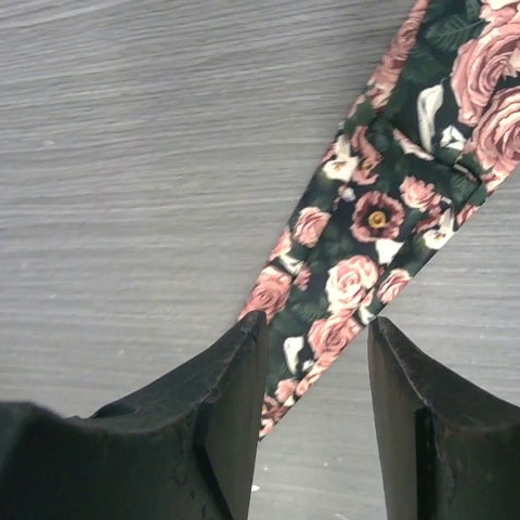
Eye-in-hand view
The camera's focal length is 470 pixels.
Q1. The gripper tips — how far from the fabric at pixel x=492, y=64?
A1. I'd put it at 10.8 cm.

